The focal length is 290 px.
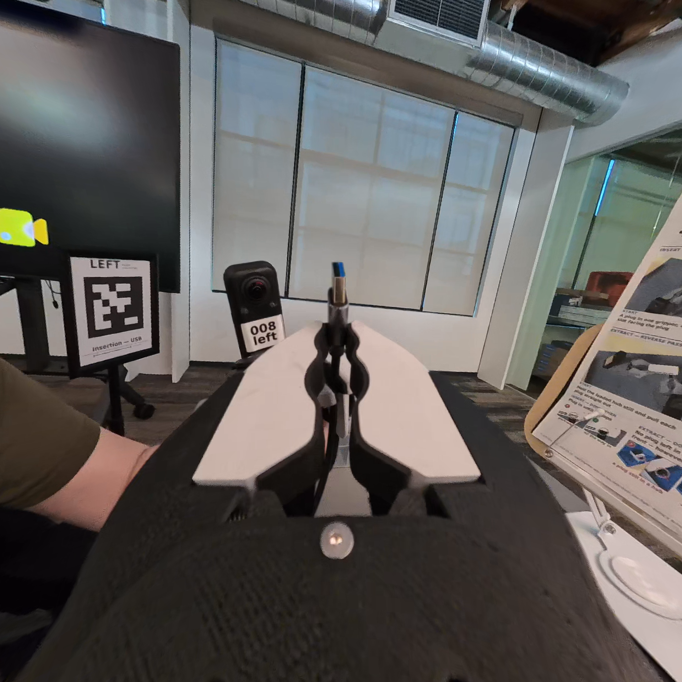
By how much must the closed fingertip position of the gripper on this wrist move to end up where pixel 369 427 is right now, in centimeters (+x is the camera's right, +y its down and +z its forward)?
(0.9, 3.0, -6.9)

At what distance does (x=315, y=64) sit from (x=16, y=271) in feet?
8.955

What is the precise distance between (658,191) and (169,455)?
18.808 feet

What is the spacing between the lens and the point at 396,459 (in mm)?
68

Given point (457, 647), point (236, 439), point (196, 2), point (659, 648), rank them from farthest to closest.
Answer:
point (196, 2) > point (659, 648) > point (236, 439) > point (457, 647)

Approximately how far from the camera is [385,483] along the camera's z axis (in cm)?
6.9

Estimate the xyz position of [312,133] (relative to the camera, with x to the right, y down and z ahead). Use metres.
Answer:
(-0.265, -1.923, 2.650)

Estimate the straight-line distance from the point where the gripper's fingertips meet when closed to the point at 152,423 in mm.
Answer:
2137

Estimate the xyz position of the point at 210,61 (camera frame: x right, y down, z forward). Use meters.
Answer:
(-1.047, -2.237, 2.294)

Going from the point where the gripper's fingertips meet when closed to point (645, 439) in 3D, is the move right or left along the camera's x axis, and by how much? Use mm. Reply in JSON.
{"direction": "right", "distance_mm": 373}

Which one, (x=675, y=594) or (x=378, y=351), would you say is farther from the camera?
(x=675, y=594)

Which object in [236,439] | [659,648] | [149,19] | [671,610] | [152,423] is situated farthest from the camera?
[149,19]

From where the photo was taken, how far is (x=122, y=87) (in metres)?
1.095

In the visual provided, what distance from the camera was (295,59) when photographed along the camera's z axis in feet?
8.096

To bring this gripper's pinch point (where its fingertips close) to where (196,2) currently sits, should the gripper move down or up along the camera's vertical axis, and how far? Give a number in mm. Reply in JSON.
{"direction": "up", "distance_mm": 2512}

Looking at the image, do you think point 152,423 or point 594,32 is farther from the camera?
point 594,32

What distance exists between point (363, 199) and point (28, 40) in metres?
2.338

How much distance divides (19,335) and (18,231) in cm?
174.5

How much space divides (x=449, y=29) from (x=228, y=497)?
2812 millimetres

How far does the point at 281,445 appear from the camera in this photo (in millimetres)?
71

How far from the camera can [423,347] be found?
11.123 feet

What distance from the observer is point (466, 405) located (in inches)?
3.25

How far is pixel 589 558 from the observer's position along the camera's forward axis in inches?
16.36

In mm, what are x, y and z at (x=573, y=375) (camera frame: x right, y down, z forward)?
(368, 54, 453)

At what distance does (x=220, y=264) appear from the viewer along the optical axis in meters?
2.740

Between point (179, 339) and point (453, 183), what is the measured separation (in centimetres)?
314.6

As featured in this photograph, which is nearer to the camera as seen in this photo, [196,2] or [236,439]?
[236,439]
